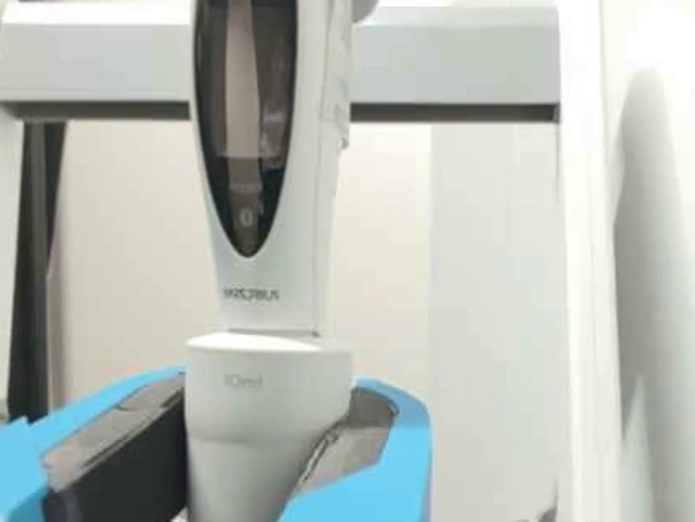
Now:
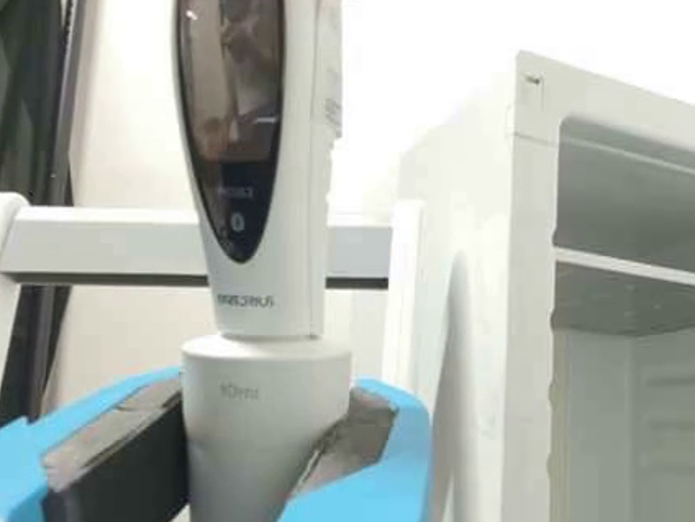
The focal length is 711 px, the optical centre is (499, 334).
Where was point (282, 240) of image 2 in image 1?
moved
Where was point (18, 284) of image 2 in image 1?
[18, 121]
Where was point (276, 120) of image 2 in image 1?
moved
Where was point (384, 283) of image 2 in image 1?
[551, 112]
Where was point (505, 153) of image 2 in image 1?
out of view
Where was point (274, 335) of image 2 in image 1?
moved
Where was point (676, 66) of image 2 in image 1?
out of view
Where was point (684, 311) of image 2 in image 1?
out of view
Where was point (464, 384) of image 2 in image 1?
[665, 259]
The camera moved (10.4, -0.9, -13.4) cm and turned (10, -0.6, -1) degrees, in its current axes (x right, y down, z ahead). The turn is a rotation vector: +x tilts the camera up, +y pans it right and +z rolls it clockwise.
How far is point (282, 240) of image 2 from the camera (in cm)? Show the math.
In image 1: it moved, so can't triangulate
Estimated depth ≈ 11.2 cm
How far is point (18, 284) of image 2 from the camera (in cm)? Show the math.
In image 1: (18, 121)
Lens distortion: too large to triangulate
Estimated depth ≈ 48.1 cm
